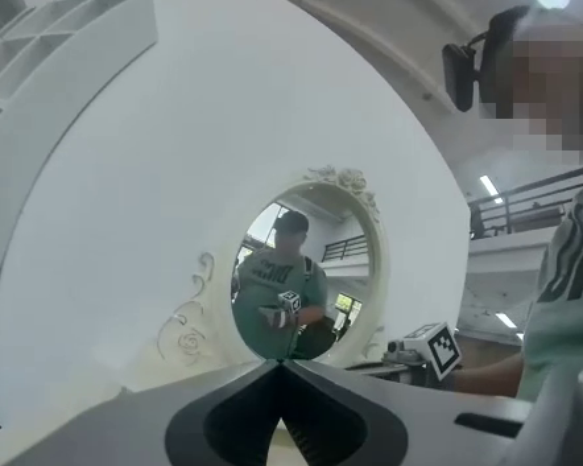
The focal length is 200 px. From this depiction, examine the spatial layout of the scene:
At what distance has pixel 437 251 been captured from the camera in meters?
0.747

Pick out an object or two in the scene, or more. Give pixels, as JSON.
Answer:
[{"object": "mirror", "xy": [301, 281]}]

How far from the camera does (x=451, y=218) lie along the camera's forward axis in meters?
0.839

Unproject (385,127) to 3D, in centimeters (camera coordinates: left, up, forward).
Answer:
(-40.6, 46.8, 79.1)

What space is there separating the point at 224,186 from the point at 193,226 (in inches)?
5.33

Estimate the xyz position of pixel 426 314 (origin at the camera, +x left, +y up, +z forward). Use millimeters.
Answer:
(-541, -309, 660)

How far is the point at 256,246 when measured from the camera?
512 millimetres

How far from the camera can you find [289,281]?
53.2 cm

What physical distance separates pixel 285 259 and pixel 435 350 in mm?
405

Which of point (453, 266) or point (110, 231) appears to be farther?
point (453, 266)

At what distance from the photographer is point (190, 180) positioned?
0.496 metres

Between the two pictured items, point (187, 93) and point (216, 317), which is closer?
point (216, 317)

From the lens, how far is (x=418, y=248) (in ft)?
2.310

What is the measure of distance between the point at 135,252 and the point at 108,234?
0.094 metres

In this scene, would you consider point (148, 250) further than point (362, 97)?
No

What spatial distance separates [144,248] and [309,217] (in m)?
0.456

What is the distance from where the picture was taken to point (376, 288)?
582mm

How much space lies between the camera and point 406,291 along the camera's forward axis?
2.107ft
